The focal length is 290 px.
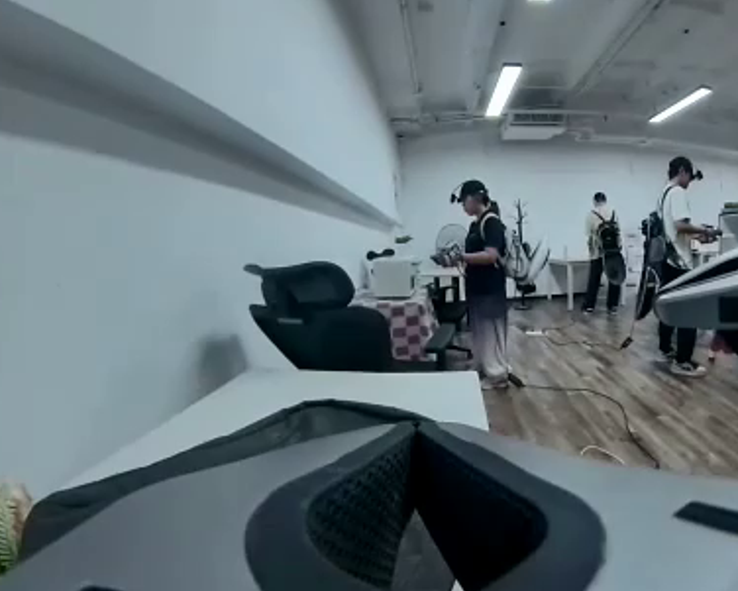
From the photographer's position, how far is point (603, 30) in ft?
6.191

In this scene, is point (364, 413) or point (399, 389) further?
point (399, 389)

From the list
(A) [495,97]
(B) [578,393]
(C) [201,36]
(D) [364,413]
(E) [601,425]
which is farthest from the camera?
(A) [495,97]

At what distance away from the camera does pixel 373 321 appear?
79.3 cm

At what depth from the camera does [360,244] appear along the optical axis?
8.899 ft

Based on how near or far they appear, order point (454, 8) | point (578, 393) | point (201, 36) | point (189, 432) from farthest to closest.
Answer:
point (454, 8) → point (578, 393) → point (201, 36) → point (189, 432)

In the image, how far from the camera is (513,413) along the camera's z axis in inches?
64.77

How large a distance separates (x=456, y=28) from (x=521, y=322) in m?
3.466

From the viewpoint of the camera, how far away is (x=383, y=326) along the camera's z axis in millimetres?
804

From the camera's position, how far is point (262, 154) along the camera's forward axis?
110.9cm

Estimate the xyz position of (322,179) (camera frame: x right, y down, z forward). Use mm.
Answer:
(-270, -651, 1606)

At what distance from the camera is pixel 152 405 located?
2.185 feet

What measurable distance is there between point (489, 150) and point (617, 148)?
8.058 feet

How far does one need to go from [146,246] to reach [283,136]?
691mm

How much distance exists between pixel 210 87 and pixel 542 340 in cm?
322.4

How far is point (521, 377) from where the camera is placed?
2.081m

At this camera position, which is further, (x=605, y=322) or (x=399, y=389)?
(x=605, y=322)

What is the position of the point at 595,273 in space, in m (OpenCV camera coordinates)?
(3.142, -0.277, 3.402)

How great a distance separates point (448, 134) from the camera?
4.447 metres

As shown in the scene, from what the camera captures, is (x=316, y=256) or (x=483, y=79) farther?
(x=483, y=79)

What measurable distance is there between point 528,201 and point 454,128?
1769mm

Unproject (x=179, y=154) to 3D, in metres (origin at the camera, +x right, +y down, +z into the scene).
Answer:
(-0.573, -0.408, 0.767)

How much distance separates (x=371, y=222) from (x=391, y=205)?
27.47 inches
